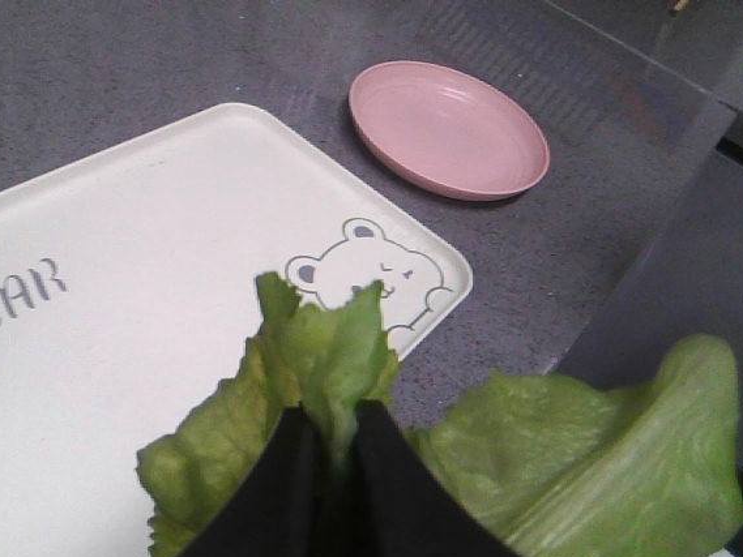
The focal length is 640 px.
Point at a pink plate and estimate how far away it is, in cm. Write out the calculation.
Pixel: (448, 131)
Edges: (352, 87), (542, 176)
Apparent span = sqrt((542 - 352)^2 + (176 - 87)^2) = 210 px
Real span: about 19.3 cm
Depth = focal length * real span / apparent span = 640 * 19.3 / 210 = 58.8 cm
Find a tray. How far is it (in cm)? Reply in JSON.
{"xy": [90, 307], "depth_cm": 40.3}
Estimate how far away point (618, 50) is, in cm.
88.0
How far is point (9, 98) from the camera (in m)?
0.518
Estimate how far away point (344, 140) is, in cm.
59.0
